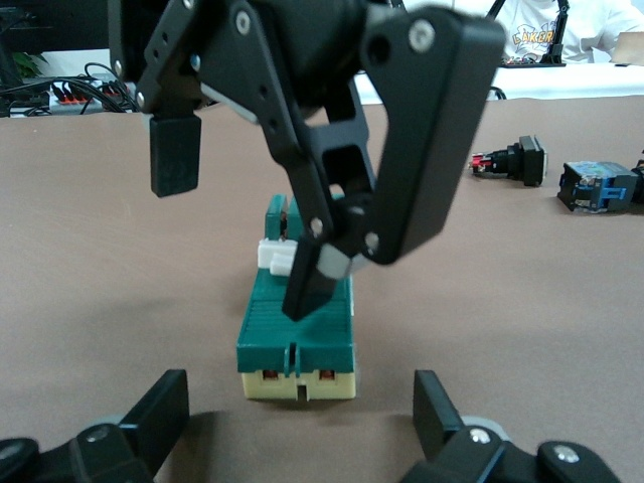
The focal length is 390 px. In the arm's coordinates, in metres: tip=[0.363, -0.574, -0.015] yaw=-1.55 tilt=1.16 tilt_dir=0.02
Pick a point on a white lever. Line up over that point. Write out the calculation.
White lever: pixel (279, 255)
Where the gripper would land: (300, 393)
Error right in the image ≈ -0.006 m
Error up in the image ≈ 0.027 m
Image right, in the arm's axes = (cos(yaw), sin(yaw)) = (cos(-1.55), sin(-1.55)) = (0.021, -1.000)
Image up, in the arm's axes = (-sin(yaw), cos(yaw)) = (1.000, 0.021)
Move = error right · image right + error up · image up = -0.006 · (0.021, -1.000) + 0.027 · (1.000, 0.021) = (0.027, 0.007) m
New position = tip + move = (0.363, -0.574) + (0.027, 0.007) = (0.390, -0.567) m
Length of the move = √(0.027² + 0.007²) = 0.028 m
Lined up before the move (within 0.02 m)? 0.028 ≥ 0.02, so no
